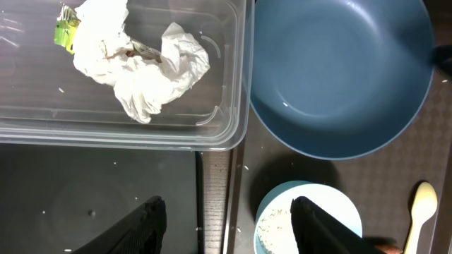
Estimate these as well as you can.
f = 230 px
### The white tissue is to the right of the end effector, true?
Nope.

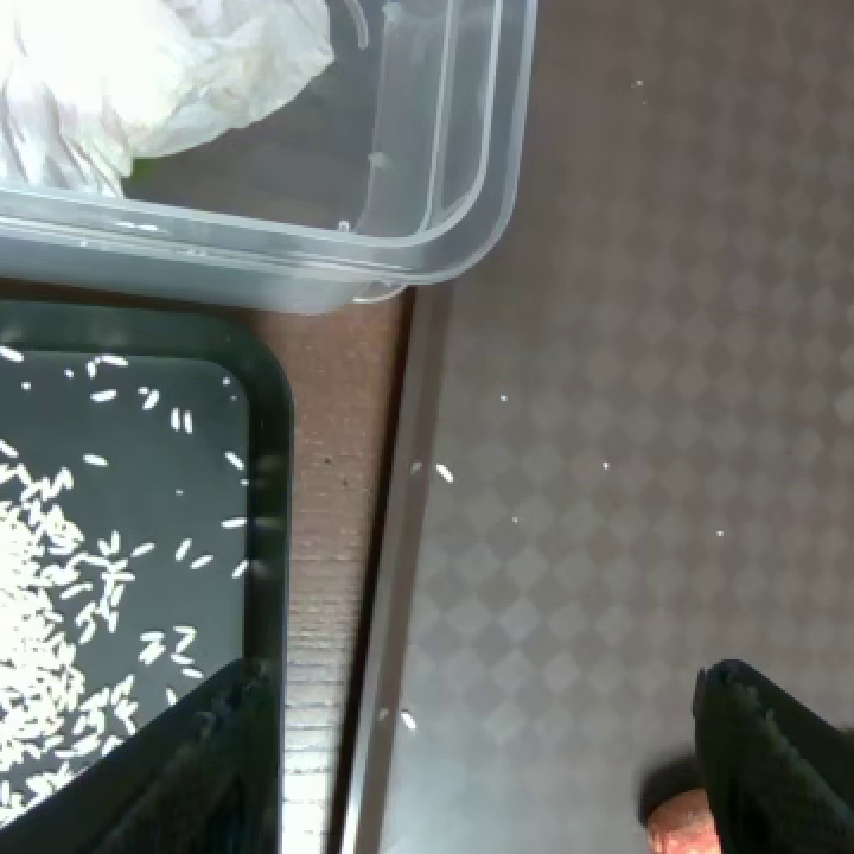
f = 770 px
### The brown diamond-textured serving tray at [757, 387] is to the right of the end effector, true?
Yep.

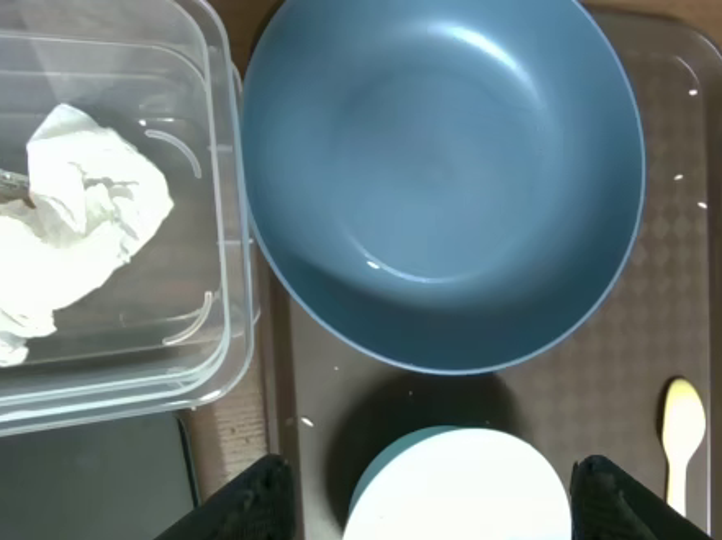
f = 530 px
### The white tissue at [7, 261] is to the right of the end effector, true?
Nope.

